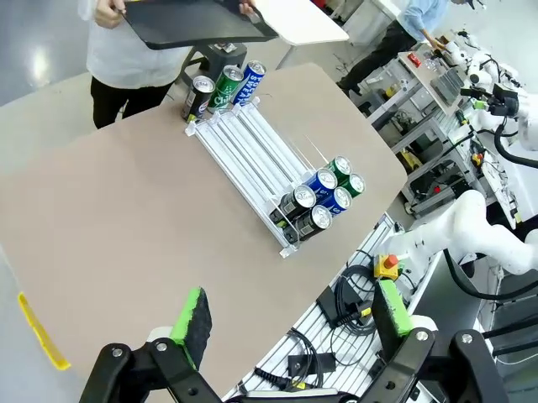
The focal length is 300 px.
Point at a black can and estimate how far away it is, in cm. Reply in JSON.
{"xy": [298, 201], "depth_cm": 60.2}
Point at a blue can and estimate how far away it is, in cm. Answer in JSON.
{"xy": [324, 180], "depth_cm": 64.0}
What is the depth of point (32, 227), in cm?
44.5
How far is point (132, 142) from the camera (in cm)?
61.4
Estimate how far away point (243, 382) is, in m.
0.648
